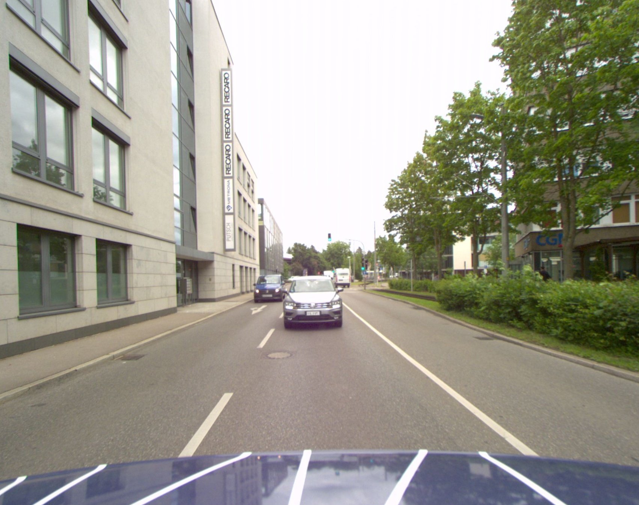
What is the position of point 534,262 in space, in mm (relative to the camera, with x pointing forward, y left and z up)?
(24261, -14818, -782)

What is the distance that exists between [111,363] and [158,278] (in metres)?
7.26

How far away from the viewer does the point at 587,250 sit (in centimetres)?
2212

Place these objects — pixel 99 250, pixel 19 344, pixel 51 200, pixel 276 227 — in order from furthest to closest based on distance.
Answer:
pixel 276 227
pixel 99 250
pixel 51 200
pixel 19 344

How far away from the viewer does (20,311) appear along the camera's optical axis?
7.30 metres

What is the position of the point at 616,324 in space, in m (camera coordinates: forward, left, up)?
(6.19, -5.26, -1.30)

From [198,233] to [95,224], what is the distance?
42.4 ft

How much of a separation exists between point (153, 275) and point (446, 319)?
11514 millimetres

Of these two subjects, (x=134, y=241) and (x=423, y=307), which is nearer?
(x=134, y=241)

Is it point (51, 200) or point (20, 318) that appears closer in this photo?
point (20, 318)

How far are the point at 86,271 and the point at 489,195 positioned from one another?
2039 cm

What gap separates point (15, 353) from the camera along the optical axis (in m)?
6.76

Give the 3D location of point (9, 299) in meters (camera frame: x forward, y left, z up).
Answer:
(6.73, 6.38, -0.96)

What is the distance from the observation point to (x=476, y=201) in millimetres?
22246

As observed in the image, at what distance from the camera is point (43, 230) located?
7848 millimetres

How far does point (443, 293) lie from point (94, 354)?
41.0 ft

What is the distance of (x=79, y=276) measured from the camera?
355 inches

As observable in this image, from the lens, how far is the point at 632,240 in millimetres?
17867

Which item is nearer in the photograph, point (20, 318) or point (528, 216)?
point (20, 318)

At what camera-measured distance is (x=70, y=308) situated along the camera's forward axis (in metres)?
8.80

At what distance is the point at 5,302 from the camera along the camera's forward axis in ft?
21.9

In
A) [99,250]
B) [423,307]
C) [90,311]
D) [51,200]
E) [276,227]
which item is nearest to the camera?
[51,200]

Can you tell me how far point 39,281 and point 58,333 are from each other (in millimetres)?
1329
